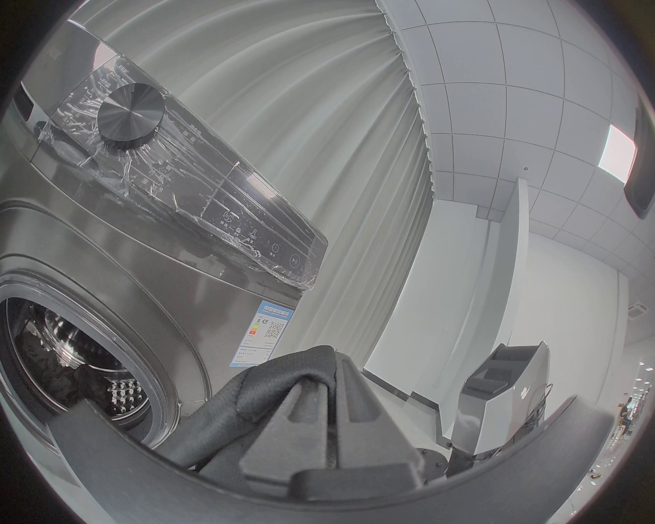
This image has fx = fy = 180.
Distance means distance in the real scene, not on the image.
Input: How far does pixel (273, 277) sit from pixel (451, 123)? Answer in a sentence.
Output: The segment joining pixel (451, 123) and pixel (273, 277) has a length of 237.3 centimeters.
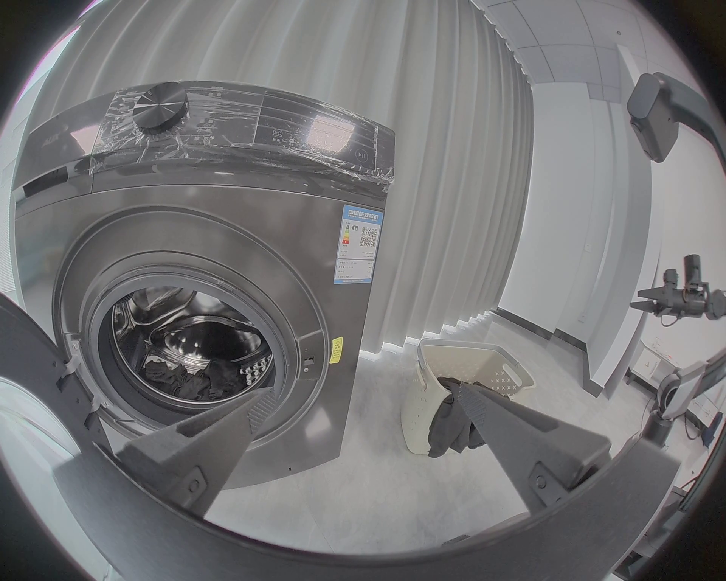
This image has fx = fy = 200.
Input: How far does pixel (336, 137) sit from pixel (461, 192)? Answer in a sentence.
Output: The segment joining pixel (461, 192) and pixel (336, 137) has a length of 102.2 centimeters.
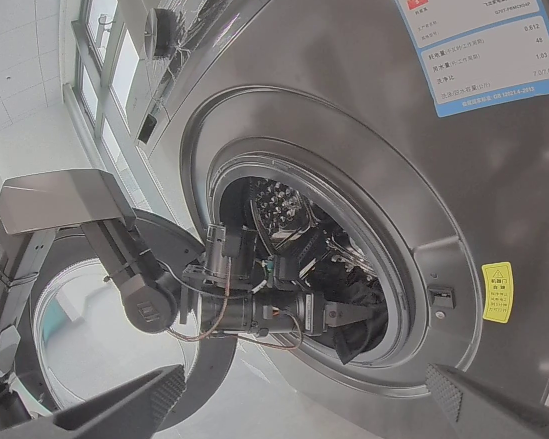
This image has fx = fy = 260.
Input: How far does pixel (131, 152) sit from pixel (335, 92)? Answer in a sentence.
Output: The segment joining pixel (335, 92) and pixel (131, 152) has a length of 282.2 centimeters.
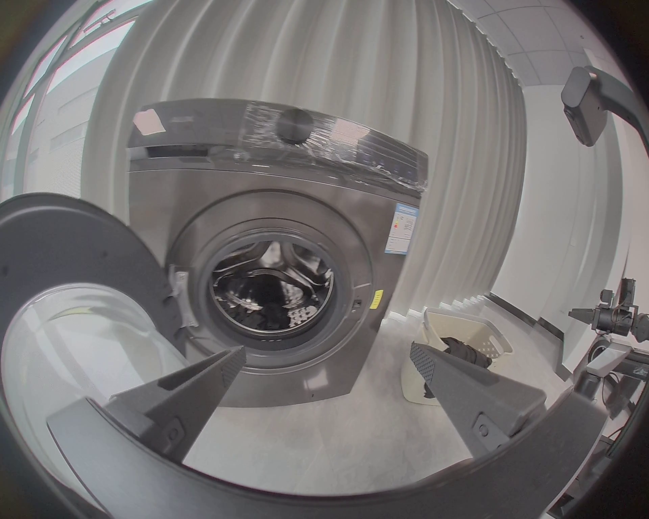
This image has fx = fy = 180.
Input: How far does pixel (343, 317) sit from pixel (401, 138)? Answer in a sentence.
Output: The segment joining pixel (401, 138) and pixel (343, 317) has a length of 81.7 centimeters.
